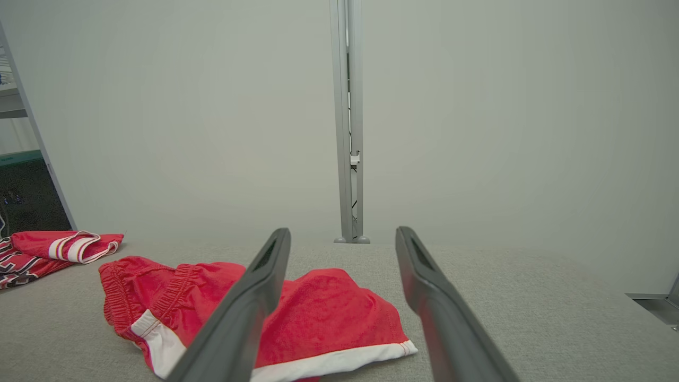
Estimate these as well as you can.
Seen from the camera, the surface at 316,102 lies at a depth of 683 mm.
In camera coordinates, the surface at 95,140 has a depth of 793 mm.
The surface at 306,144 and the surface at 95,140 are 669 mm apart.
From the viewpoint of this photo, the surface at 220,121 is 728 mm away.
